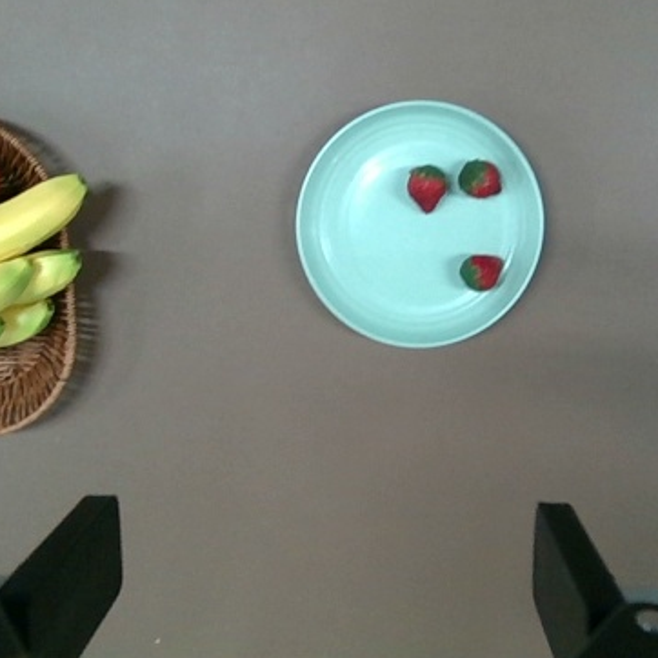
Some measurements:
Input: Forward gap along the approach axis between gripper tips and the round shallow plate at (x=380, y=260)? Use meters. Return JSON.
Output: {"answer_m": 0.433}
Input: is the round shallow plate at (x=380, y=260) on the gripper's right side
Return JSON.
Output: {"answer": true}
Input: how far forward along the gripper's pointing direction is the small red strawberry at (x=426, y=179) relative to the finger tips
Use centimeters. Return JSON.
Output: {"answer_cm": 40.3}
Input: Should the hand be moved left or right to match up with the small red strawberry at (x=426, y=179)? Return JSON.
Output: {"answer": "right"}
